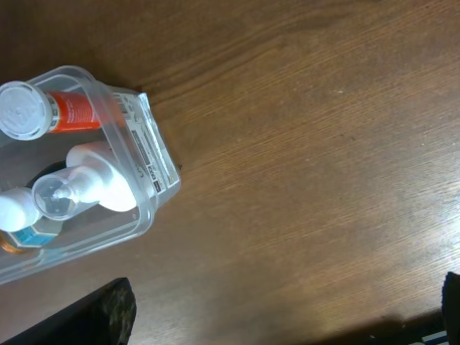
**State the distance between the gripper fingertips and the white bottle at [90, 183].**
That's about 17.9 cm.

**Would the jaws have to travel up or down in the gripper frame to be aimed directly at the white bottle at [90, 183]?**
Go down.

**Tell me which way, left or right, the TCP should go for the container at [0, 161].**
Left, that's it.

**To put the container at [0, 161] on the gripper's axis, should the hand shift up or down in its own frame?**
It's down.

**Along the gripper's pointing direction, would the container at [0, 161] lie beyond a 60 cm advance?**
nope

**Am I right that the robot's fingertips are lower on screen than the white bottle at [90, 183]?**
Yep.

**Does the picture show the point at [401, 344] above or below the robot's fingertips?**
In the picture, the point at [401, 344] is below the robot's fingertips.

